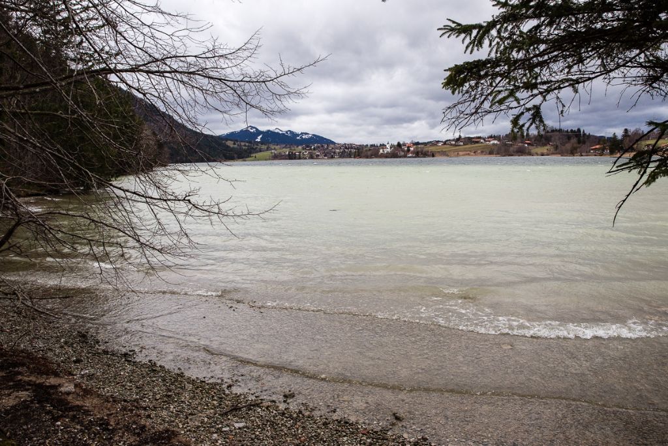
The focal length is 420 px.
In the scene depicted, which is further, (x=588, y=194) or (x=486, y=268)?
(x=588, y=194)

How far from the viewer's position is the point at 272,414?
4.21m

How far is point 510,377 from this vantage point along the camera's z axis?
525 centimetres

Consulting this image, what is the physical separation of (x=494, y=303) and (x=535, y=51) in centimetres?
518

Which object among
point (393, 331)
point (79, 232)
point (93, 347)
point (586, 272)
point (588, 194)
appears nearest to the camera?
point (93, 347)

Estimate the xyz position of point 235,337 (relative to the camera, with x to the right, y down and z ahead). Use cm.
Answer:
(-153, 178, 645)

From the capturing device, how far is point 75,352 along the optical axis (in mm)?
5469

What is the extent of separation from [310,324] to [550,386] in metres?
3.64

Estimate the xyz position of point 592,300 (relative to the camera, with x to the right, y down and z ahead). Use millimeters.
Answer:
(5245, 1561, 8461)

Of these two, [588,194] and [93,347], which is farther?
[588,194]

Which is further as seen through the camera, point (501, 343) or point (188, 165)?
point (501, 343)

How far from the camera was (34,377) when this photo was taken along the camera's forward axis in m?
4.33

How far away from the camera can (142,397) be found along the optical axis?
14.2 feet

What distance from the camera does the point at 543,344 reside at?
6332 mm

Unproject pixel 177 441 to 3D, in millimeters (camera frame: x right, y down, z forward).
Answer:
(-1301, 1820, 3475)

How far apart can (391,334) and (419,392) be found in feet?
5.93

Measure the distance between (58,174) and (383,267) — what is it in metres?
8.55

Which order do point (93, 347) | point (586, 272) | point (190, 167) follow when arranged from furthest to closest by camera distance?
point (586, 272) → point (93, 347) → point (190, 167)

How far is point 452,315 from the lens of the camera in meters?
7.59

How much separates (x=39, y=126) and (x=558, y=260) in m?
12.2

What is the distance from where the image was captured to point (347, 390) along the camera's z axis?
16.1 ft

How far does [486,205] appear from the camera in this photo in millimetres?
25312

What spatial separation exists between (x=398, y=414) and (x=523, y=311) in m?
4.52
